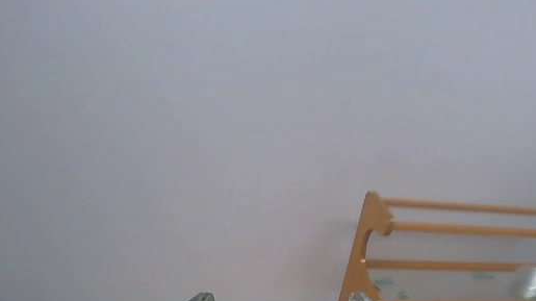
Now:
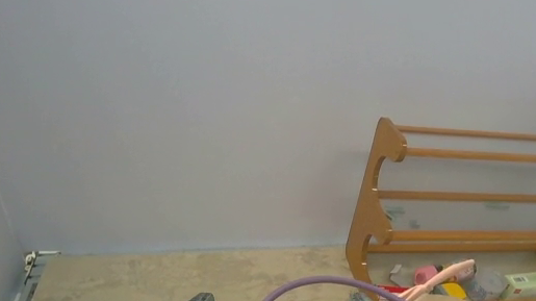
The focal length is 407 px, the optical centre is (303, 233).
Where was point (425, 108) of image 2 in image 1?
[410, 182]
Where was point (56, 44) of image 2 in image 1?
[59, 121]
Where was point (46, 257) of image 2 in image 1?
out of view
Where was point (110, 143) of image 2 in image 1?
[104, 212]
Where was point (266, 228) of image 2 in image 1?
[256, 296]
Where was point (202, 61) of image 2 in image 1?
[198, 138]
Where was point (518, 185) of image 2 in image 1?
[503, 254]
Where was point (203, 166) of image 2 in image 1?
[194, 235]
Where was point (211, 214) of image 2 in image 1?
[201, 281]
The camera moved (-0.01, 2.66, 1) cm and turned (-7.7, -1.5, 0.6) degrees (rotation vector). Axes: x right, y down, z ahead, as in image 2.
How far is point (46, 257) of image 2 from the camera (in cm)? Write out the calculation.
Same point in image 1: out of view, so can't triangulate
Depth ≈ 74.3 cm
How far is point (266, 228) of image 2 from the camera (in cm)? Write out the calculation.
Same point in image 1: (256, 296)
Lens distortion: small
Corrected for the turn = (256, 296) rotated by (7.7, 1.5, -0.6) degrees = (268, 241)
Parallax in y = 241 − 228 = 13 px
Pixels from centre = 241 − 233 = 8 px
Depth = (focal length × move down − pixels from centre × move ahead) ÷ parallax = (407 × 2.66 − 8 × 1) ÷ 13 = (1082.62 − 8) ÷ 13 = 1074.62 ÷ 13 = 82.7 cm
